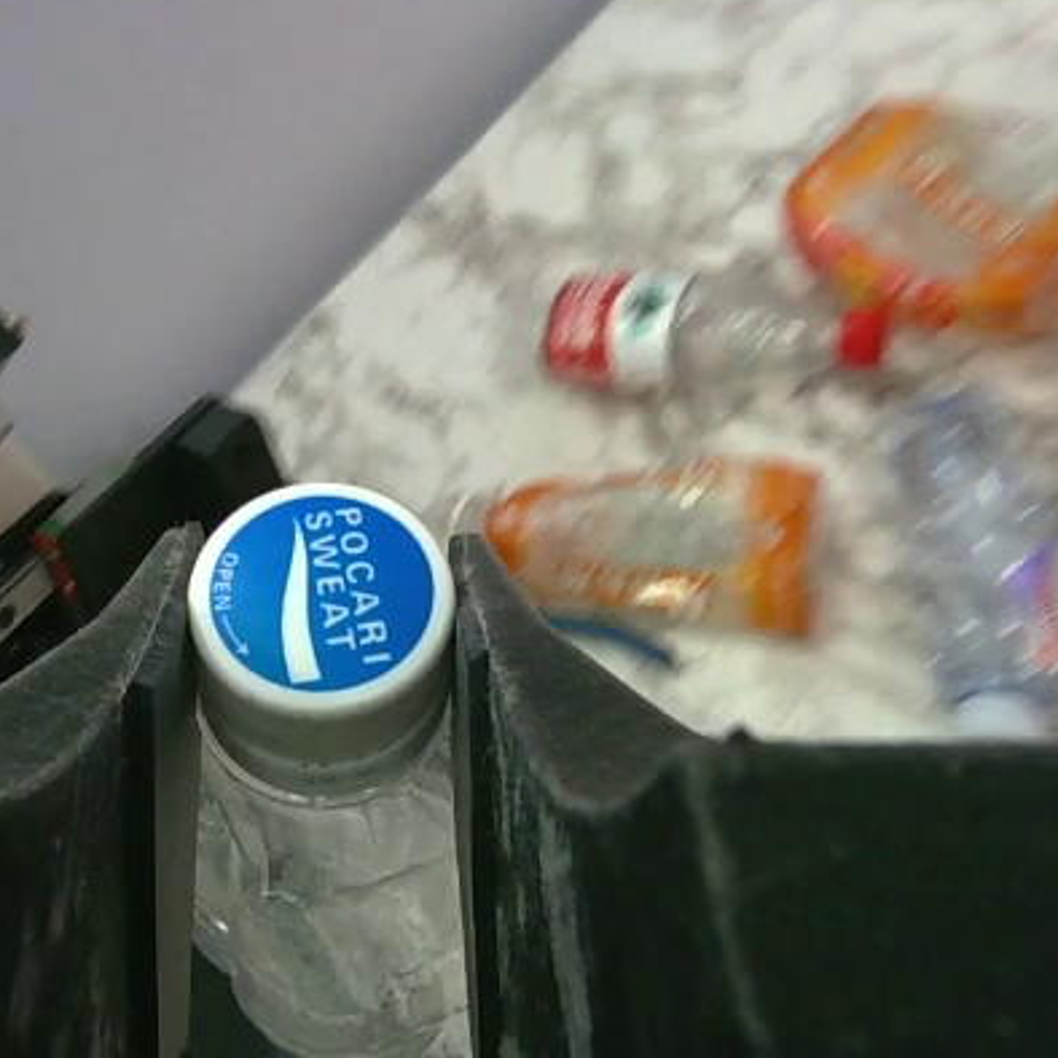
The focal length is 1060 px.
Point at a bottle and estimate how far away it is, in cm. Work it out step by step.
Position in the image: (984, 535)
Opposite edges: (909, 572), (1056, 556)
Size in pixels = sqrt((1056 - 909)^2 + (572 - 556)^2) = 148 px
Physical size ≈ 6.3 cm
Depth = focal length * physical size / size in pixels = 1060 * 6.3 / 148 = 45.1 cm
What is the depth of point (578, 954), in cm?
5.9
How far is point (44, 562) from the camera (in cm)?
23.6
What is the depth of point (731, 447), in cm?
58.5
